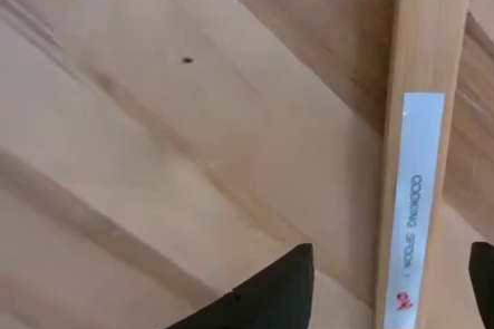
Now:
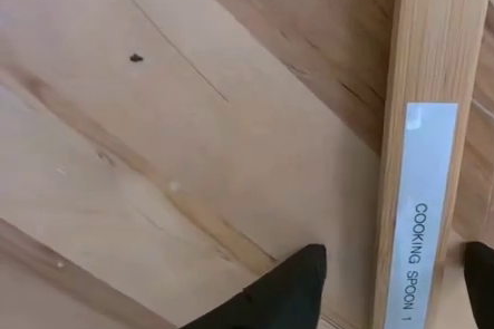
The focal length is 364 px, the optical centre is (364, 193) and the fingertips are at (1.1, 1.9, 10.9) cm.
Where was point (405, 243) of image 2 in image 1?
[404, 210]
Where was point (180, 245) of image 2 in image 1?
[217, 217]
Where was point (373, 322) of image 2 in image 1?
[377, 283]
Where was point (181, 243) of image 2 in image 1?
[218, 215]
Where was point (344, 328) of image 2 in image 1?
[352, 290]
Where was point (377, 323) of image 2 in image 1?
[381, 283]
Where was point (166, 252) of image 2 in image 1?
[206, 224]
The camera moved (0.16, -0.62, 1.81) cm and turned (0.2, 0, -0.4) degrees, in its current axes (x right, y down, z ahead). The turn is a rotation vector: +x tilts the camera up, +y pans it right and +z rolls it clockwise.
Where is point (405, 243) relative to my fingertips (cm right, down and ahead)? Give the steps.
In image 1: (404, 210)
Lens distortion: small
Corrected for the turn = (404, 210) rotated by (-0.2, 0, 0.4) degrees = (404, 212)
Parallax in y = 212 - 243 = -31 px
Pixels from centre = 212 - 193 = 19 px
Depth = (focal length * move down - pixels from centre * move ahead) / parallax = (364 * (-0.62) - 19 * 1.81) / (-31) = (-225.68 - 34.39) / (-31) = -260.07 / (-31) = 8.4 cm
Right of the camera = (x - centre x) * depth / focal length = (405 - 364) * 8.4 / 364 = 0.9 cm
Down from the camera = (y - centre y) * depth / focal length = (243 - 193) * 8.4 / 364 = 1.2 cm
Offset = (right, down, depth) - fingertips = (0.9, 1.2, 8.4) - (1.1, 1.9, 10.9) = (-0.2, -0.7, -2.5) cm
Between the fingers? maybe
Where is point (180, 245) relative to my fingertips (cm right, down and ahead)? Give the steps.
In image 1: (217, 217)
Lens distortion: small
Corrected for the turn = (217, 217) rotated by (-0.2, 0, 0.4) degrees = (217, 217)
Parallax in x = 217 - 180 = 37 px
Pixels from centre = 217 - 364 = -147 px
Depth = (focal length * move right - pixels from centre * move ahead) / parallax = (364 * 0.16 - (-147) * 1.81) / 37 = (58.24 - (-266.07)) / 37 = 324.31 / 37 = 8.8 cm
Right of the camera = (x - centre x) * depth / focal length = (180 - 364) * 8.8 / 364 = -4.4 cm
Down from the camera = (y - centre y) * depth / focal length = (245 - 193) * 8.8 / 364 = 1.3 cm
Offset = (right, down, depth) - fingertips = (-4.4, 1.3, 8.8) - (1.1, 1.9, 10.9) = (-5.5, -0.6, -2.1) cm
Between the fingers? no
